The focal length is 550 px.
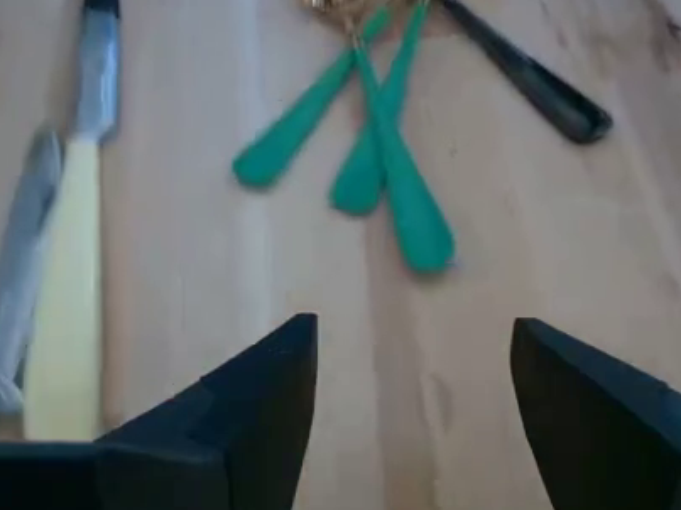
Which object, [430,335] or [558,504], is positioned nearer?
[558,504]

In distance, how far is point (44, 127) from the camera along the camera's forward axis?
0.228 m

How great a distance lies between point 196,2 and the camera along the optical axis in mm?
253

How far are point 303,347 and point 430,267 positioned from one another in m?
0.106

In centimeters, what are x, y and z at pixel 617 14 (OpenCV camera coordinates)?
(12.2, -10.6, 23.2)

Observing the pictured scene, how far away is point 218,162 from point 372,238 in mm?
68

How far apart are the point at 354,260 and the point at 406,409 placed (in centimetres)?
5.4

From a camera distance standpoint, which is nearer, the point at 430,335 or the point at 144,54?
the point at 430,335

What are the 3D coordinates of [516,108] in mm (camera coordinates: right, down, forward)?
(71, -59, 215)

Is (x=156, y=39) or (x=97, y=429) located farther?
(x=156, y=39)

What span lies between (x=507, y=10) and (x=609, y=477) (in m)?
0.220

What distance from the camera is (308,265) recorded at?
19.3 centimetres

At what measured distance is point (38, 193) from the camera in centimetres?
21.4

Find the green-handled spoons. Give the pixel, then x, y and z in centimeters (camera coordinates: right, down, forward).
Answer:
(372, 151), at (1.3, -4.0, 21.0)

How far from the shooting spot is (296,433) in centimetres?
8.6

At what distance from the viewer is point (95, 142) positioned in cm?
22.2

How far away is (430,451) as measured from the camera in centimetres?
16.4

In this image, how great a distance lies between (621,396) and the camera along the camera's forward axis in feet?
0.227
